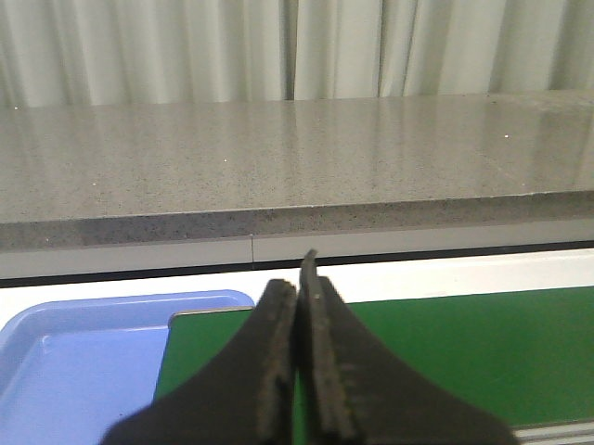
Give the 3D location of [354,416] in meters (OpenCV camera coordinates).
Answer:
(0.007, 0.026, 0.057)

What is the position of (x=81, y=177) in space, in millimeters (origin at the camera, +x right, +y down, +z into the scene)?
(-322, -39, 687)

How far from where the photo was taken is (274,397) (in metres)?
0.061

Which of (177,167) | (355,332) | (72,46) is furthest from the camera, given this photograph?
(72,46)

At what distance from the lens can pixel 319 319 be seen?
92 millimetres

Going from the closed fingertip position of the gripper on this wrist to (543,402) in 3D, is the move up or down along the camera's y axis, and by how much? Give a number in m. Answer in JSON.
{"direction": "down", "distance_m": 0.113}

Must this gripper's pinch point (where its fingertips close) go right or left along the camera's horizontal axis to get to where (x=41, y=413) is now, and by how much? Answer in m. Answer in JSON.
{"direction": "left", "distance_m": 0.228}

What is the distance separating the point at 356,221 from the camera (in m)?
0.599

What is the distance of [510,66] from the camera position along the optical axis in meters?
1.220

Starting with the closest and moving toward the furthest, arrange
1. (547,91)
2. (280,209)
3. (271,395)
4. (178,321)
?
1. (271,395)
2. (178,321)
3. (280,209)
4. (547,91)

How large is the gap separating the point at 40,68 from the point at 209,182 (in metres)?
0.669

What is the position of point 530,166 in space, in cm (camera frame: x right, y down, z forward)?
(35.3, -5.7, 70.0)

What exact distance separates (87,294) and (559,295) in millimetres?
535

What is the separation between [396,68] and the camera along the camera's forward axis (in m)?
1.127

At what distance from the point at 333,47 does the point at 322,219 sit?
64.0 cm

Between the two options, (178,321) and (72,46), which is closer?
(178,321)

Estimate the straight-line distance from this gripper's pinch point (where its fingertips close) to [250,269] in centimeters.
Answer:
51.5

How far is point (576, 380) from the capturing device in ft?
1.182

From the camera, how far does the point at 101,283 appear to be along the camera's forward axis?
1.968 feet

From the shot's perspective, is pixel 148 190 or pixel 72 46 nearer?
pixel 148 190

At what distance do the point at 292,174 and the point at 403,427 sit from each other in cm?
62.9

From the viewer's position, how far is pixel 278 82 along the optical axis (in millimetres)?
1102

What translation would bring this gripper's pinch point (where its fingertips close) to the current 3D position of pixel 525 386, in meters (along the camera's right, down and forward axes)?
(0.175, 0.107, 0.238)

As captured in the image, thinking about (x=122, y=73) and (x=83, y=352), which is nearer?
(x=83, y=352)

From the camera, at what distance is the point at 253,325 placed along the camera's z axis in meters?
0.087

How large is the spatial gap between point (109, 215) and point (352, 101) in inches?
27.52

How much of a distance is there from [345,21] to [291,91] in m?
0.202
